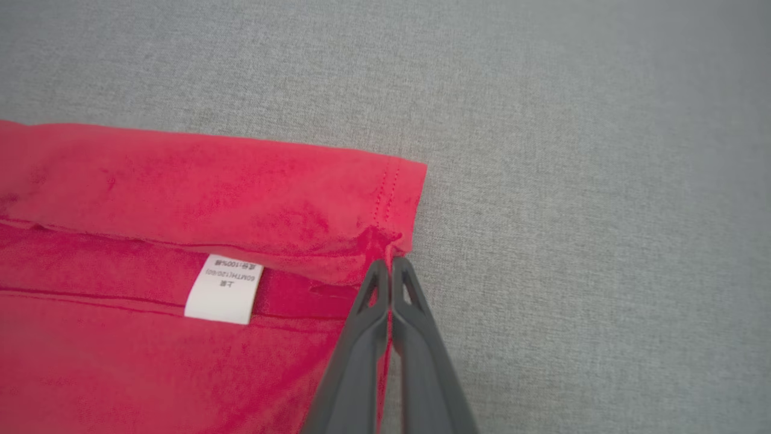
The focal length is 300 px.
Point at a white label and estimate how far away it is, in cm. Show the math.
Position in the image: (223, 290)
Edges: (216, 320), (230, 259)
Span in the image = sqrt((230 - 216)^2 + (320 - 259)^2) = 63 px
True span ≈ 2.5 cm
Distance = focal length * true span / span in the image = 300 * 2.5 / 63 = 11.9 cm
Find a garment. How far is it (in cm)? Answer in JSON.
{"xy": [181, 199], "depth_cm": 12.4}
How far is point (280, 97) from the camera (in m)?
0.157
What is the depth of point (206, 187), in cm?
12.5
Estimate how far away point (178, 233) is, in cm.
12.1
